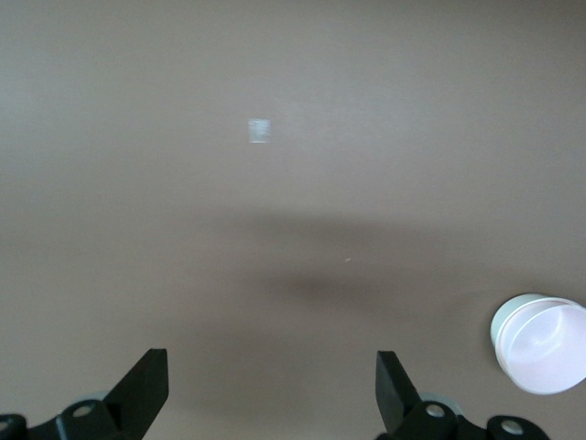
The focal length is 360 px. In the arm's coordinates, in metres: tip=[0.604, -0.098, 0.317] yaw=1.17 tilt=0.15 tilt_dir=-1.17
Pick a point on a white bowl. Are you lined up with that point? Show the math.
White bowl: at (502, 332)
Going straight down, the gripper lands at: (313, 222)
Offset right in the picture ≈ 0.241 m
Offset up in the picture ≈ -0.133 m
Picture right, in the arm's axes = (cos(yaw), sin(yaw)) = (cos(1.17), sin(1.17)) = (0.390, 0.921)
Picture up, in the arm's axes = (-sin(yaw), cos(yaw)) = (-0.921, 0.390)
Move = offset right × picture right + offset up × picture up = 0.241 × (0.390, 0.921) + (-0.133) × (-0.921, 0.390) = (0.216, 0.170) m
Goal = tip + move = (0.604, -0.098) + (0.216, 0.170) = (0.820, 0.072) m
Distance to move = √(0.216² + 0.170²) = 0.275 m
Lined up (within 0.02 m)? 0.275 ≥ 0.02, so no
